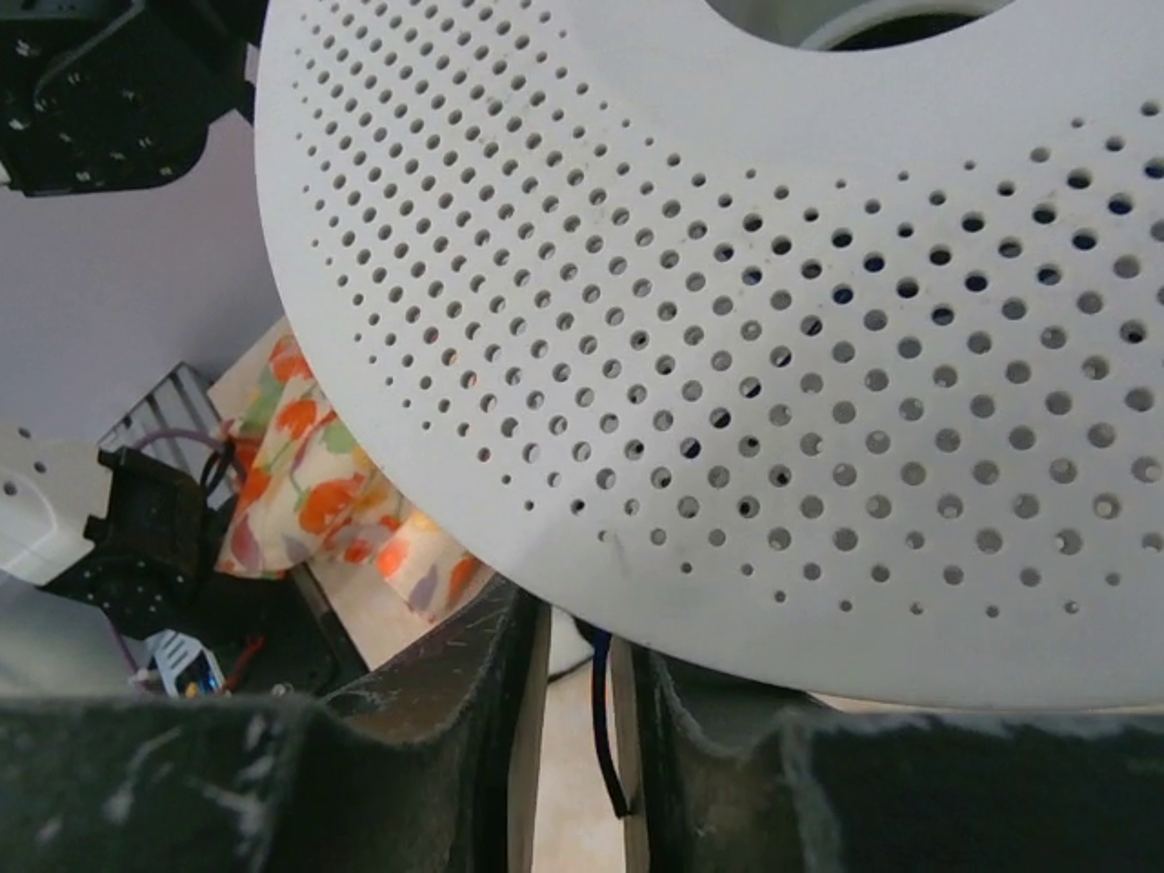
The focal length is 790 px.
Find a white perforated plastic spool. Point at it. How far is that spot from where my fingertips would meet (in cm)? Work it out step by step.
Where the fingertips would meet: pixel (579, 550), depth ≈ 14.9 cm
White perforated plastic spool: pixel (848, 350), depth ≈ 8.2 cm
Forward = object depth - fingertip depth = 8.2 - 14.9 = -6.7 cm
Right of the fingertips ≈ 3.0 cm
Down from the fingertips ≈ -3.0 cm
Distance = √(forward² + right² + down²) = √((-6.7)² + 3.0² + (-3.0)²) = 7.9 cm
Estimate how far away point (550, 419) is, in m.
0.094
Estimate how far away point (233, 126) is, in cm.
66.3
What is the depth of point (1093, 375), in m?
0.075
